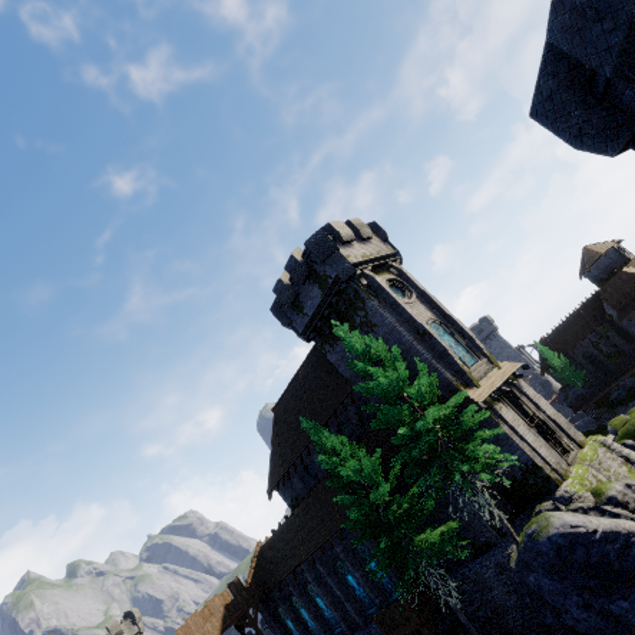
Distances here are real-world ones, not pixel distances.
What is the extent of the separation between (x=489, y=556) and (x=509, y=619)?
3.06m

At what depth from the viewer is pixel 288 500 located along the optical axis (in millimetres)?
39054

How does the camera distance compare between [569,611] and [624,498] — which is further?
[624,498]

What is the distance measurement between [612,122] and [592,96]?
581mm

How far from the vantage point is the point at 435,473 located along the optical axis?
19566mm

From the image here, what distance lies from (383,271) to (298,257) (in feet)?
19.3

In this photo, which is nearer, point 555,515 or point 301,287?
point 555,515

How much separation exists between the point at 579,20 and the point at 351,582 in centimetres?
3379

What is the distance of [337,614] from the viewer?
32746 mm

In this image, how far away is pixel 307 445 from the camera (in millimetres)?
34862

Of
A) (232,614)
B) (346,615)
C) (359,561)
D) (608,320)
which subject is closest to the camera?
(359,561)

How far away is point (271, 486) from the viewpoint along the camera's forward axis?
39463mm

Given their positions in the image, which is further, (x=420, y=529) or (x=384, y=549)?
(x=420, y=529)

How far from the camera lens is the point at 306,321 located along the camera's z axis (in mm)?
31868

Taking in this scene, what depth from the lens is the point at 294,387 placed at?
38947 millimetres

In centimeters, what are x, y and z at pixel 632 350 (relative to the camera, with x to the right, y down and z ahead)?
(3857, 404, 5641)

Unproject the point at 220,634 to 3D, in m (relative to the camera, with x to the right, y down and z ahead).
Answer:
(-7.31, 23.83, 34.02)

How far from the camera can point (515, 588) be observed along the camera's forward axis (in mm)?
22454

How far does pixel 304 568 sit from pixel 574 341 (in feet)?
152

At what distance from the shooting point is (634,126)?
7.95 meters

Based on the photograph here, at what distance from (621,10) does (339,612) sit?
37050 mm

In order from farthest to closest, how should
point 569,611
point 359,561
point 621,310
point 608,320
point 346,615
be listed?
point 608,320 → point 621,310 → point 346,615 → point 359,561 → point 569,611

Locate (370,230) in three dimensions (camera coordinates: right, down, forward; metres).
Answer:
(3.81, -6.25, 32.97)
